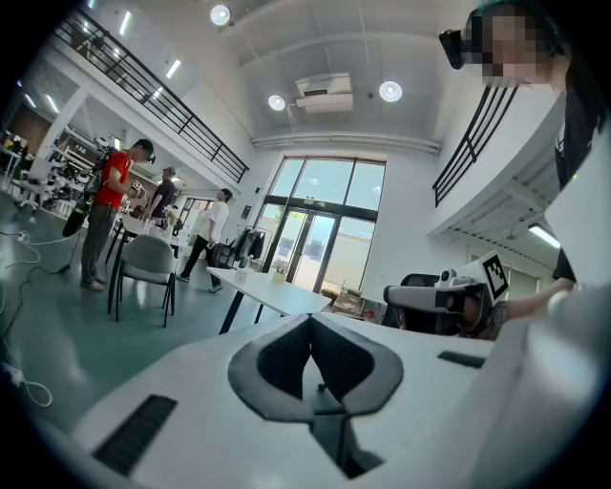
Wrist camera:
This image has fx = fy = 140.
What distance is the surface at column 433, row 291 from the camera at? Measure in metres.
approx. 0.14 metres
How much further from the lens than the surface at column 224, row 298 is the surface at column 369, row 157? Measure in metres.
approx. 1.60 metres
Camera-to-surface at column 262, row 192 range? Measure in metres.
approx. 4.54 metres
